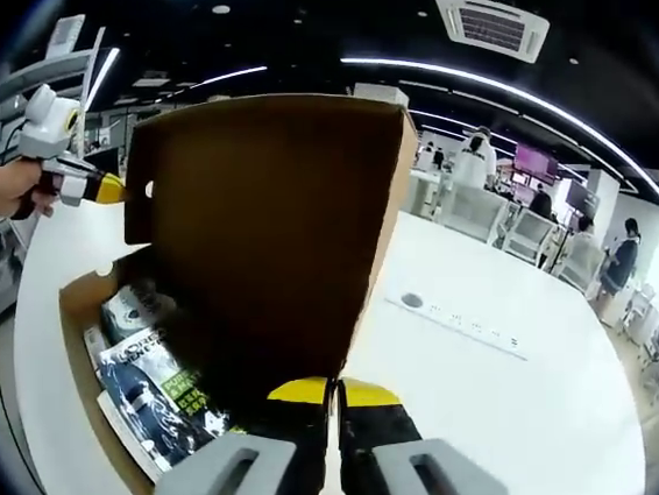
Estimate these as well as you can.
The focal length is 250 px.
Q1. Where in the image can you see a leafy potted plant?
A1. not in frame

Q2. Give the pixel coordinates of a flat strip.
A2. column 462, row 311

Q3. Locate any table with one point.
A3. column 510, row 404

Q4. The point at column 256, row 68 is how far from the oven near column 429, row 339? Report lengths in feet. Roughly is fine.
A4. no oven in this image

